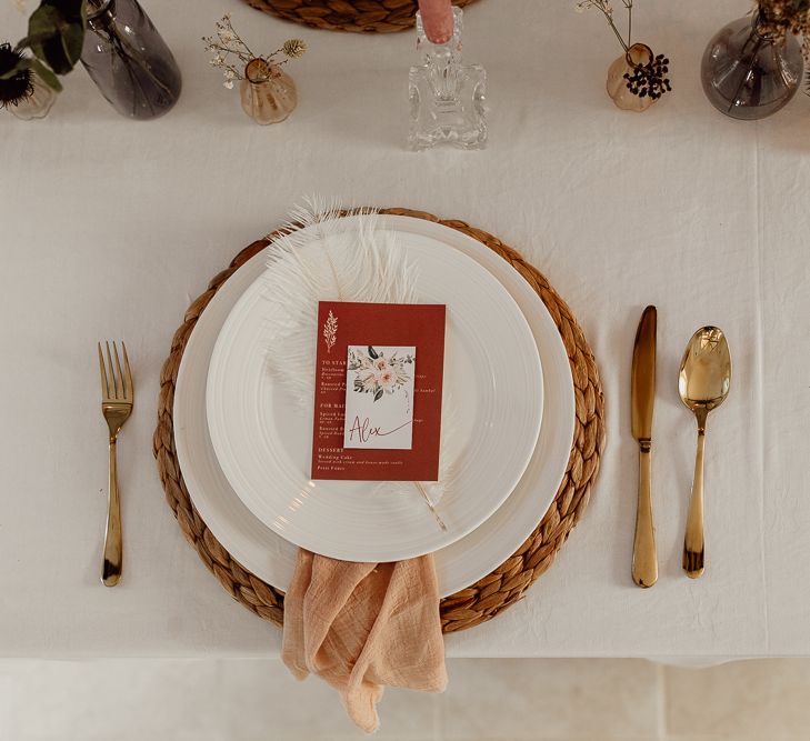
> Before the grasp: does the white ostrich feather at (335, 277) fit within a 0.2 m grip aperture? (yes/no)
yes
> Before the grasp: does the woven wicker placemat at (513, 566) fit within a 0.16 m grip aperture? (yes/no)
no
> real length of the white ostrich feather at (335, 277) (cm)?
around 27.9 cm
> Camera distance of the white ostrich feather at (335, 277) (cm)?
around 84.7 cm
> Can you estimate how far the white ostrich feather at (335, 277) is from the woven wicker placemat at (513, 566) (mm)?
around 267 mm
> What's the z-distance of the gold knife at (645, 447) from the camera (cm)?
around 86.4 cm
